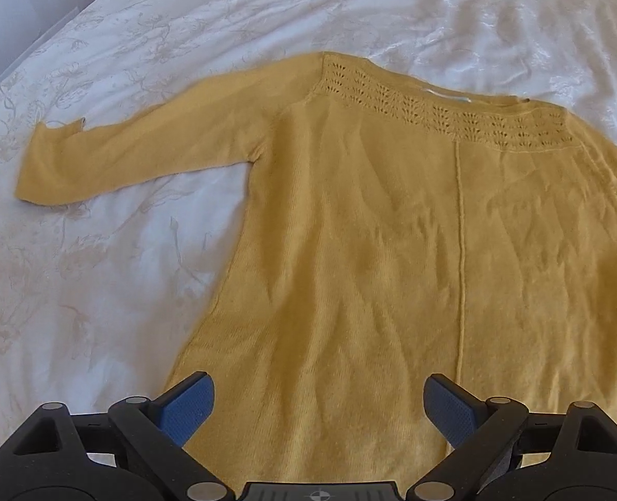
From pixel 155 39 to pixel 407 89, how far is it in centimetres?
38.3

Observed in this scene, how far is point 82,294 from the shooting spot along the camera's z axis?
0.29 m

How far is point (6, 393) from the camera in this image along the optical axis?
0.789 ft

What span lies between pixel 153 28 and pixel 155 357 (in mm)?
521

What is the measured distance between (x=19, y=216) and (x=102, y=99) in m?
0.19

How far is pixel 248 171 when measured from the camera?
1.156ft

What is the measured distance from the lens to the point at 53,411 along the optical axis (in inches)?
3.09

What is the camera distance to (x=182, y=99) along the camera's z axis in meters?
0.39

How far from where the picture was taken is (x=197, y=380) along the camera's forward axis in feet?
0.39

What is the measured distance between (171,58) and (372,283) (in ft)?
1.35

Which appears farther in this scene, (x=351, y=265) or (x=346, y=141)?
(x=346, y=141)

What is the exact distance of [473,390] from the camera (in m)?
0.24

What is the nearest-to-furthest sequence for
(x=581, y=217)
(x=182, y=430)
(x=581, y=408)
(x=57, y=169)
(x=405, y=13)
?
(x=581, y=408) < (x=182, y=430) < (x=581, y=217) < (x=57, y=169) < (x=405, y=13)

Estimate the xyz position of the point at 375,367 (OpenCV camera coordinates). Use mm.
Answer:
(47, 82, 259)

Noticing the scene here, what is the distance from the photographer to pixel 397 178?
0.34m

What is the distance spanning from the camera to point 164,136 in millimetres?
372

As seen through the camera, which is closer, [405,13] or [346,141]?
[346,141]

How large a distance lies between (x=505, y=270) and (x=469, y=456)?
10.07 inches

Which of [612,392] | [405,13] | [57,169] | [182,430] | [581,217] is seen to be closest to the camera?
[182,430]

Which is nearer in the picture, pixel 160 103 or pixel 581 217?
pixel 581 217

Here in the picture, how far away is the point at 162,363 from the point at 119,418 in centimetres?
19.9

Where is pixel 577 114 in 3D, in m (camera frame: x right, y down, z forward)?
(0.337, -0.183, 0.378)

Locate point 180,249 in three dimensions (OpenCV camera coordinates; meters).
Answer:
(-0.110, -0.002, 0.316)
